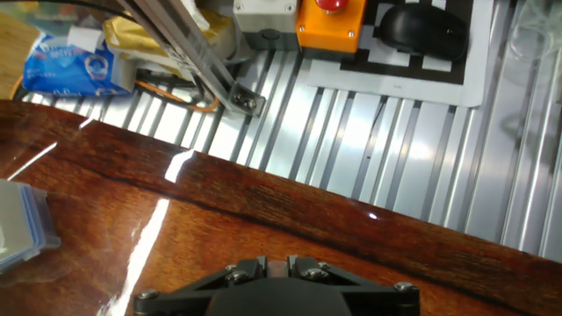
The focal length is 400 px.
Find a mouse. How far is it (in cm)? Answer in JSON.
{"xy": [422, 30], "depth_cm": 47.8}
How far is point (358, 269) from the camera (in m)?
0.449
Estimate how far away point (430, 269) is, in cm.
43.8
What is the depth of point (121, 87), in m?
0.527
